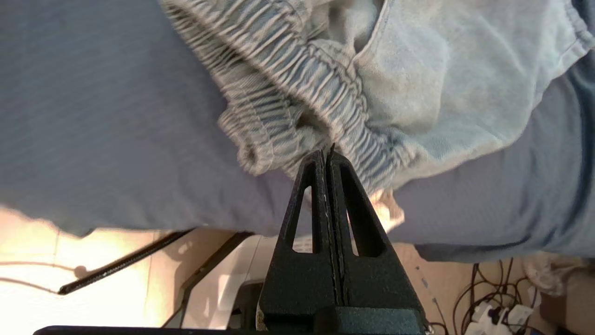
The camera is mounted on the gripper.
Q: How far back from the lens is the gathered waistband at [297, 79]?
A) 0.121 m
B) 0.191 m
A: B
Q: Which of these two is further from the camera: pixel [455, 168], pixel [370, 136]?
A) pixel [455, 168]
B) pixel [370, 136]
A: A
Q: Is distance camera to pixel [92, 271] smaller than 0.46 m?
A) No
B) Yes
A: A
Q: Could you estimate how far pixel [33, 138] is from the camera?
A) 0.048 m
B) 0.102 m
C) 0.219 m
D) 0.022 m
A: C
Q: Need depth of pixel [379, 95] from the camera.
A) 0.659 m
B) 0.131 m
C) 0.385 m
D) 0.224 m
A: D
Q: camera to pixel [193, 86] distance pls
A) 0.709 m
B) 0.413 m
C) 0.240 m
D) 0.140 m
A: C
